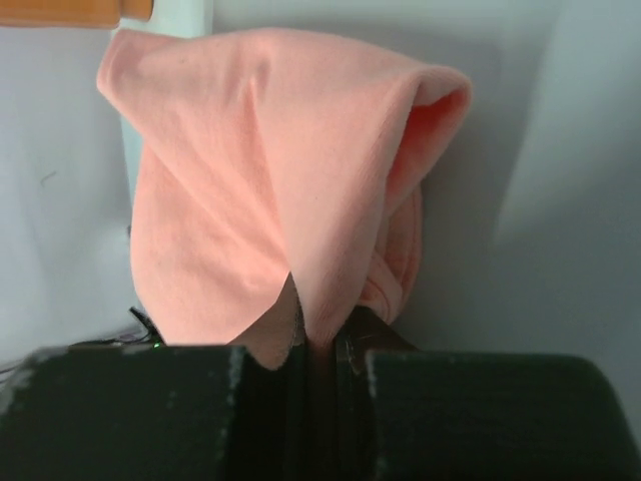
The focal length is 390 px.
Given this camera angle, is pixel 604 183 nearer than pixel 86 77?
Yes

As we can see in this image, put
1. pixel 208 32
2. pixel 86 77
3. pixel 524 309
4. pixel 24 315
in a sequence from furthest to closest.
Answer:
pixel 24 315 → pixel 86 77 → pixel 208 32 → pixel 524 309

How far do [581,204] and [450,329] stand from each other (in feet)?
0.207

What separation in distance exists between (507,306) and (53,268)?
864mm

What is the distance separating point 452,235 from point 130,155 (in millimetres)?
670

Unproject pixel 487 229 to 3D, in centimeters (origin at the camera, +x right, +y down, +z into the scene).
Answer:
(5.2, 0.4, 11.6)

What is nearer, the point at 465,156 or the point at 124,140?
the point at 465,156

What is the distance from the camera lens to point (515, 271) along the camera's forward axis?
0.110 meters

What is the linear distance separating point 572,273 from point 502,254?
20mm

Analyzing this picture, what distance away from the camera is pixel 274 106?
0.491ft

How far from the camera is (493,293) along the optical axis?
0.385ft

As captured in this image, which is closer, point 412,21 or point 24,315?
point 412,21

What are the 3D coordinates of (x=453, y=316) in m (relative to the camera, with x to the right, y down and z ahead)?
(0.048, 0.035, 0.133)

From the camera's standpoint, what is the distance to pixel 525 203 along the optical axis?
0.344ft

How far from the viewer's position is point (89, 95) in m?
0.628

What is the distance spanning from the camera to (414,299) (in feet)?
0.484

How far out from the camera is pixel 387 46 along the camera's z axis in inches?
5.46

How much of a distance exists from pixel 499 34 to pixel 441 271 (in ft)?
0.250

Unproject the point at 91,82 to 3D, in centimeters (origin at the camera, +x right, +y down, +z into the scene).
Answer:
(-37.6, -22.1, 61.9)

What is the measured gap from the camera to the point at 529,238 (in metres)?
0.105

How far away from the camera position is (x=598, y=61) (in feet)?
0.282

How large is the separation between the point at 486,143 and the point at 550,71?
2.4cm

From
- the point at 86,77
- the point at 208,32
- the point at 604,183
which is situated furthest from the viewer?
the point at 86,77
